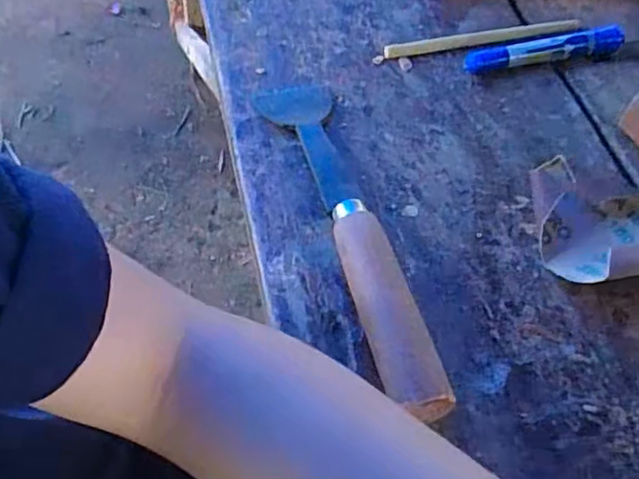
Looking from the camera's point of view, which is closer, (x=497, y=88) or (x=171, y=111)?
(x=497, y=88)

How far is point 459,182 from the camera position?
408mm

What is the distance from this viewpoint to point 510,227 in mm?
388

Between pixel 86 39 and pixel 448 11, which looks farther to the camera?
pixel 86 39

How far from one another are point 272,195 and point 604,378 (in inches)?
9.01

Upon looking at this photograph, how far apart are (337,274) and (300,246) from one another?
31 mm

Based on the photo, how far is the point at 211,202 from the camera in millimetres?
1312

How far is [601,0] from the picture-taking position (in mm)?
528

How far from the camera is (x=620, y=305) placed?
1.165ft

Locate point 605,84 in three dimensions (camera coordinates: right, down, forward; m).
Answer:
(0.230, -0.124, 0.471)

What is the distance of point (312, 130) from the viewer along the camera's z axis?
0.423m

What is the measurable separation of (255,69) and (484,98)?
17.7 cm

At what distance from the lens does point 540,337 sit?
1.125ft

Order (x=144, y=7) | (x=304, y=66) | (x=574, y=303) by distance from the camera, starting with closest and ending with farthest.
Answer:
(x=574, y=303) < (x=304, y=66) < (x=144, y=7)

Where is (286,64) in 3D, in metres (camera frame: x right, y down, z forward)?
(-0.025, -0.137, 0.475)

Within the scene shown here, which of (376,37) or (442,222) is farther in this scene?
(376,37)

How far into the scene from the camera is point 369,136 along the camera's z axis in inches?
16.93

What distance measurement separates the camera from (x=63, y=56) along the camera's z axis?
1555 millimetres

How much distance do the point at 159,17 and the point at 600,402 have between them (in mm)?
1541

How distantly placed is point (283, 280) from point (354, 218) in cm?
5.7

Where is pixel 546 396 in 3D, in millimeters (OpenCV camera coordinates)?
(125, 86, 324)

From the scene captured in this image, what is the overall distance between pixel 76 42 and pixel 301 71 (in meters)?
1.274

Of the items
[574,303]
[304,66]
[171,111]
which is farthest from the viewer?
[171,111]
